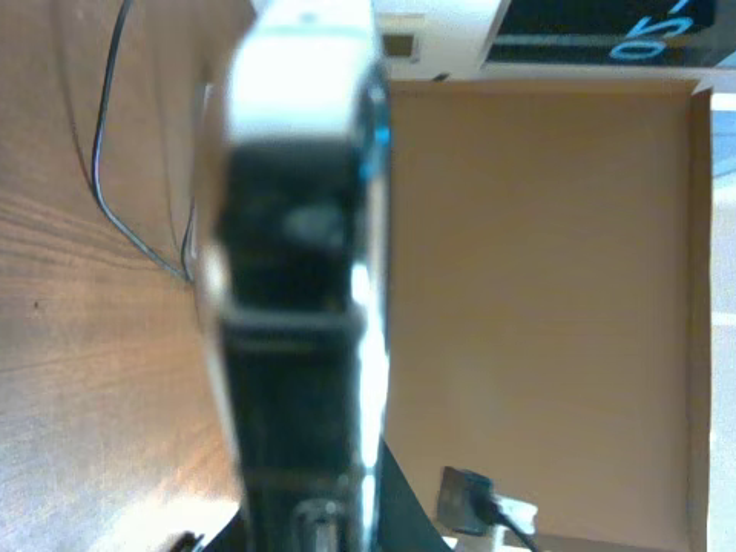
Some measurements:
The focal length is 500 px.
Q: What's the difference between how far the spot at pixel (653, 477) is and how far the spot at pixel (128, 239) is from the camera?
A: approx. 44.5 cm
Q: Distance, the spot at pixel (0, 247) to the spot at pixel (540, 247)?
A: approx. 82.4 cm
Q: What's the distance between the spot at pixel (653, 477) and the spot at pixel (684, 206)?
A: approx. 47.8 cm
